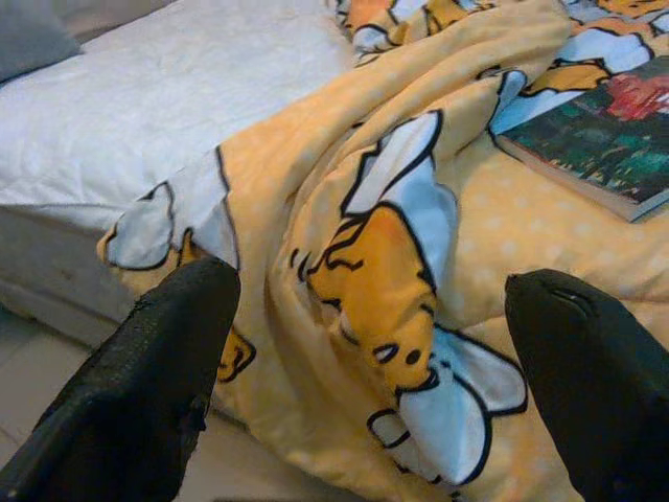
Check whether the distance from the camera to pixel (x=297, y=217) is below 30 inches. Yes.
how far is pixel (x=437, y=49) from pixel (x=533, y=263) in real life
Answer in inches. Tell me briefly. Around 9.6 inches, point to point.
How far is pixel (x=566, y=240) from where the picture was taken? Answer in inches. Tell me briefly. About 11.8 inches.
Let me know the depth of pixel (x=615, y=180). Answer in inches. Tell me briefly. 12.0 inches.
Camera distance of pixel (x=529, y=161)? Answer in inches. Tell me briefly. I'd estimate 14.1 inches.
